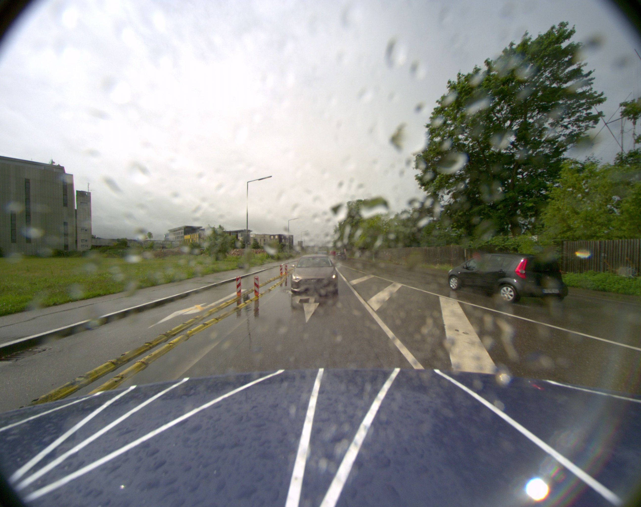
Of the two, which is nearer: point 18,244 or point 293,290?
point 293,290

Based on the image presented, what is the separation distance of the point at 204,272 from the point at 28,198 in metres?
82.5

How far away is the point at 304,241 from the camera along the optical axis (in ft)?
230

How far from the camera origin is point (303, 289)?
7754 mm

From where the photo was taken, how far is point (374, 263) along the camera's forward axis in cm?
3144

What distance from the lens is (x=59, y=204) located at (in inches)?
2454

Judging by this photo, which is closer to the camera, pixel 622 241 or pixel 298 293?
pixel 298 293

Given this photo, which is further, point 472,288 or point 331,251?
point 331,251

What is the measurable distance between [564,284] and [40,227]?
321 ft

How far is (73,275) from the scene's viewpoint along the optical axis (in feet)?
54.3

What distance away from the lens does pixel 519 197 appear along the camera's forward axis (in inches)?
873

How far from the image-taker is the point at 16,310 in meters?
5.73

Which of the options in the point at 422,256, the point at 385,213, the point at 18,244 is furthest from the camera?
the point at 18,244

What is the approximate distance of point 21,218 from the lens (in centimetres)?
5774

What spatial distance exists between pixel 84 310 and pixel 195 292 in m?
3.23

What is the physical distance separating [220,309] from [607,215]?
61.3 ft

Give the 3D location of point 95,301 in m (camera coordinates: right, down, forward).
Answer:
(-7.38, 1.48, 7.33)

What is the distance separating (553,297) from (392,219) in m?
34.5

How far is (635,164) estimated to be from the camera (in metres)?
10.3

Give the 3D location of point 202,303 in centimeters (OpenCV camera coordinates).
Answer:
(-407, 163, 769)

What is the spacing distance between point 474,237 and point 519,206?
50661 millimetres

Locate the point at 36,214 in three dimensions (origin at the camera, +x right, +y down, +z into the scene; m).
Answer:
(-75.42, -11.06, 59.44)

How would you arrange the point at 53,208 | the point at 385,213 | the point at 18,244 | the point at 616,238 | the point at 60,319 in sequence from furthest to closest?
the point at 53,208, the point at 18,244, the point at 385,213, the point at 616,238, the point at 60,319
